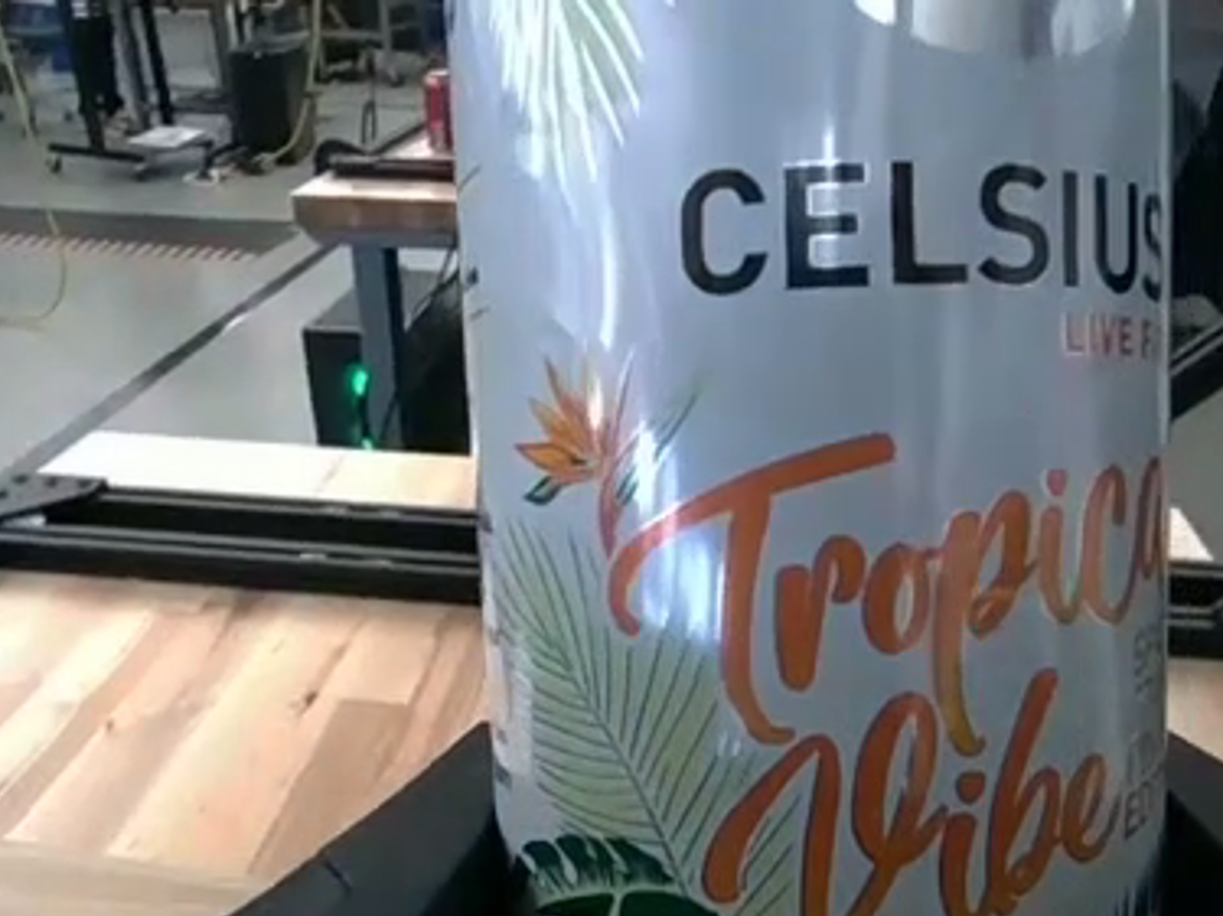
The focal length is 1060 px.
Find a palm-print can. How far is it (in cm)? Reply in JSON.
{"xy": [813, 197], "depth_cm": 6.5}
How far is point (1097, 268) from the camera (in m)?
0.070
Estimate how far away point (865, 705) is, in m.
0.068
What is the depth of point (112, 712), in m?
0.499
